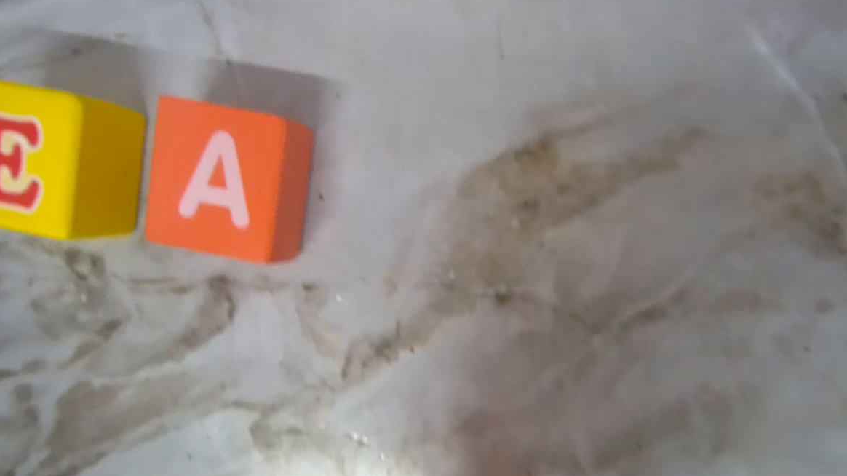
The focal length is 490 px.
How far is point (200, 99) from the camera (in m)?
0.119
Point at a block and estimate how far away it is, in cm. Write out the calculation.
Position in the image: (44, 147)
Opposite edges: (30, 233), (56, 90)
Apparent span = √((56 - 30)² + (233 - 90)²) = 145 px
Real span ≈ 2.9 cm
Distance = focal length · real span / apparent span = 490 · 2.9 / 145 = 9.8 cm
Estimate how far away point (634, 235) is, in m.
0.113
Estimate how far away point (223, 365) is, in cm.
12.3
